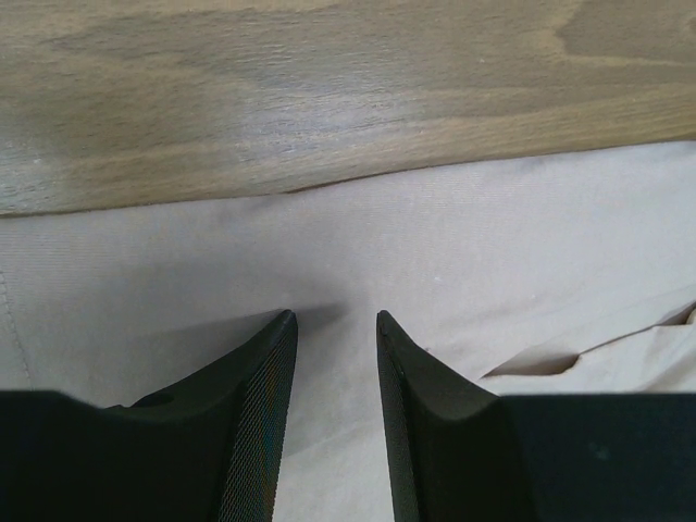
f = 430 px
<question>how far the cloth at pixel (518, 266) from gripper fingers
Give it in inches. Round it.</question>
<answer>That's about 4in.</answer>
